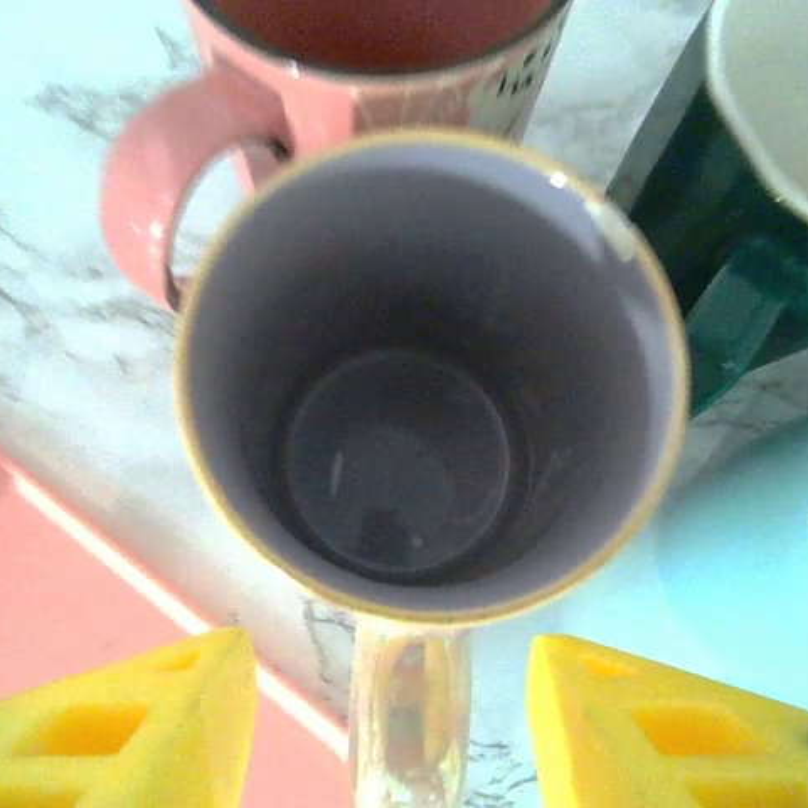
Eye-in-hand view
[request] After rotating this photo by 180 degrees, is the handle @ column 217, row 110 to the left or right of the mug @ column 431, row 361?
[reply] Right.
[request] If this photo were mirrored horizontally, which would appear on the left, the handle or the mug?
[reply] The mug.
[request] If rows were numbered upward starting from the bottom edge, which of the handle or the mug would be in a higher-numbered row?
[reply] The handle.
